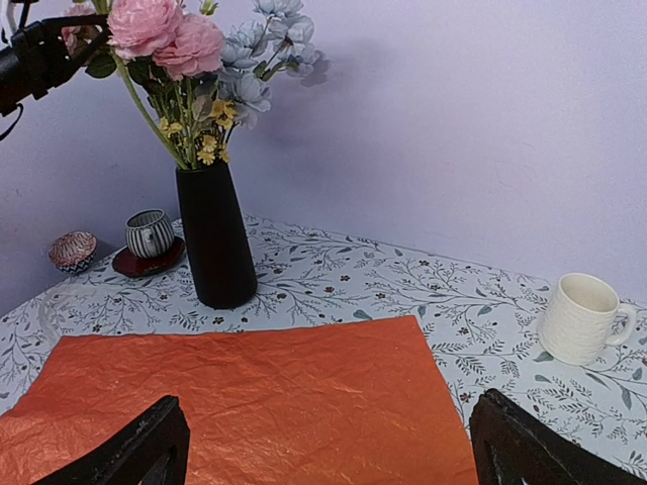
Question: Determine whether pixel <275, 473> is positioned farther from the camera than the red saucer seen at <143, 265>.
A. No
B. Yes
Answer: A

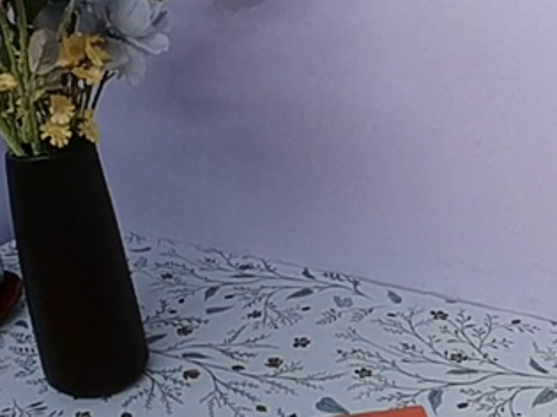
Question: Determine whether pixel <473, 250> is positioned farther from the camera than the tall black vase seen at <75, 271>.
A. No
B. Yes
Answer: B

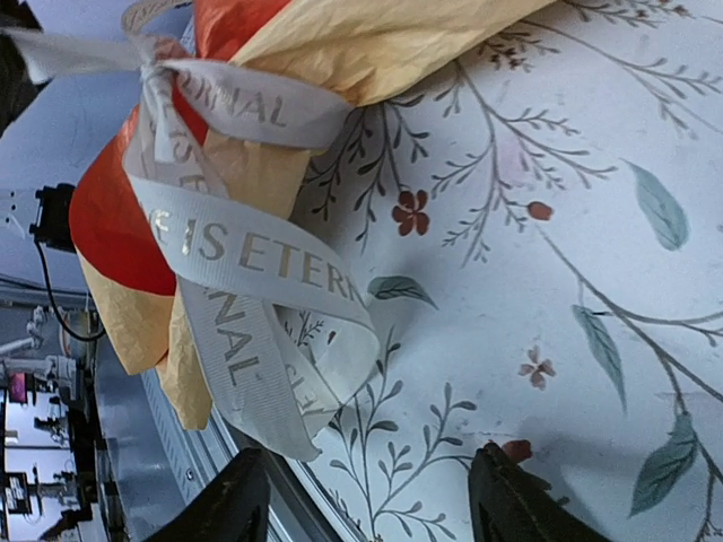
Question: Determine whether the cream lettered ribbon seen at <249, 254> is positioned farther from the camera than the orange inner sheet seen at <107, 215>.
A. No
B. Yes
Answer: A

